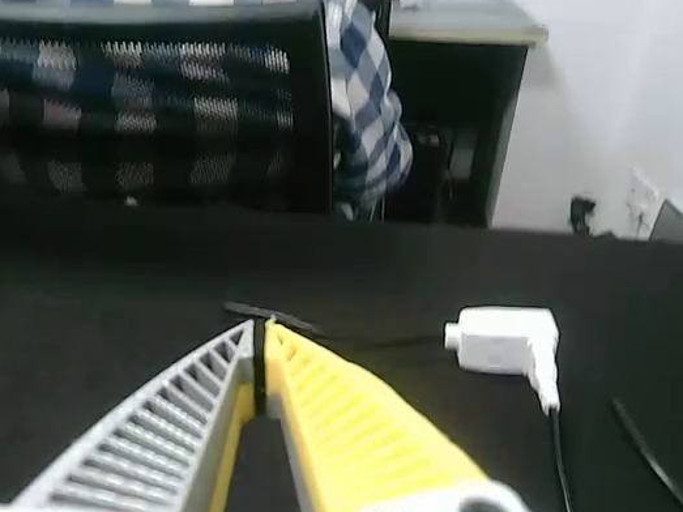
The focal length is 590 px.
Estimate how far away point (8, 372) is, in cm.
30.9
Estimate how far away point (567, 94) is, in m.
1.480
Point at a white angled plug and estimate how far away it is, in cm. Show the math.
Location: (502, 342)
Edge pixels: (459, 361), (555, 361)
Apparent span = 555 - 459 = 96 px
Physical span ~ 4.7 cm
Depth = focal length * physical span / apparent span = 590 * 4.7 / 96 = 28.9 cm
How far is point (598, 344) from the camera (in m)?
0.343
